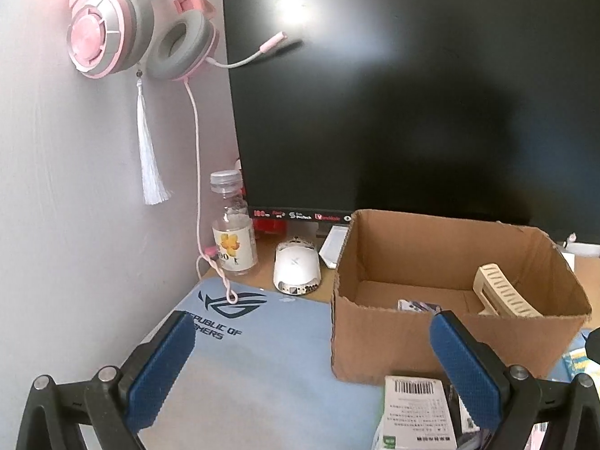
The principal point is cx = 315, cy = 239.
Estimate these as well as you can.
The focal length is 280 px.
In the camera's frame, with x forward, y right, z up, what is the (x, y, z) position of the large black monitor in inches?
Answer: (7.9, 6.7, 5.9)
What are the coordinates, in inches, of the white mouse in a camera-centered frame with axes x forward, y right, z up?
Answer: (13.7, -0.8, -2.0)
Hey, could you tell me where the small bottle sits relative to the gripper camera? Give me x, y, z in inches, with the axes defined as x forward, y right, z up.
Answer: (13.7, -4.1, 0.3)
